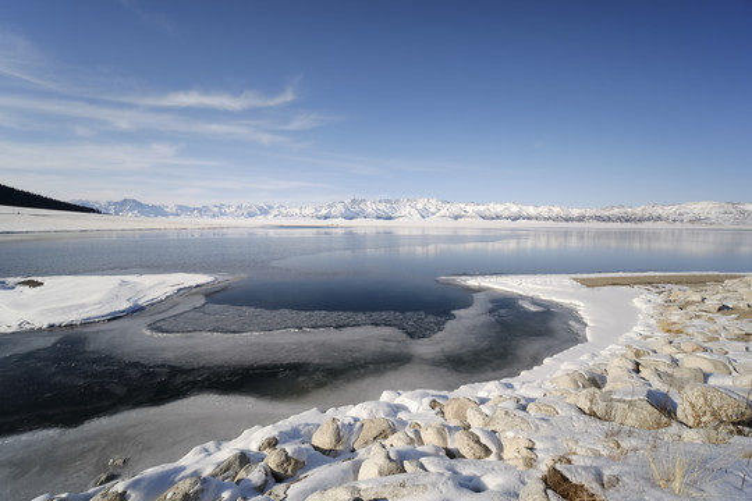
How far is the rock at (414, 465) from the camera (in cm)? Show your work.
Edges: (403, 467), (422, 465)
Real size ≈ 16.7 cm
Size in the image = √((422 − 403)² + (467 − 465)²) = 19 px
Focal length ≈ 320 px
Distance = focal length × real size / size in the image = 320 × 16.7 / 19 = 281.3 cm
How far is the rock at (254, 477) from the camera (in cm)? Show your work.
Edges: (234, 480), (273, 480)
Real size ≈ 34.7 cm
Size in the image = 273 − 234 = 39 px
Distance = focal length × real size / size in the image = 320 × 34.7 / 39 = 284.7 cm
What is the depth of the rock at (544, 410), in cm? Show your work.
Edges: (526, 407), (558, 412)
Real size ≈ 36.9 cm
Size in the image = √((558 − 526)² + (412 − 407)²) = 32 px
Distance = focal length × real size / size in the image = 320 × 36.9 / 32 = 369.0 cm
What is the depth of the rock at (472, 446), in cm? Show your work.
Edges: (458, 430), (483, 459)
Real size ≈ 35.6 cm
Size in the image = √((483 − 458)² + (459 − 430)²) = 38 px
Distance = focal length × real size / size in the image = 320 × 35.6 / 38 = 299.8 cm
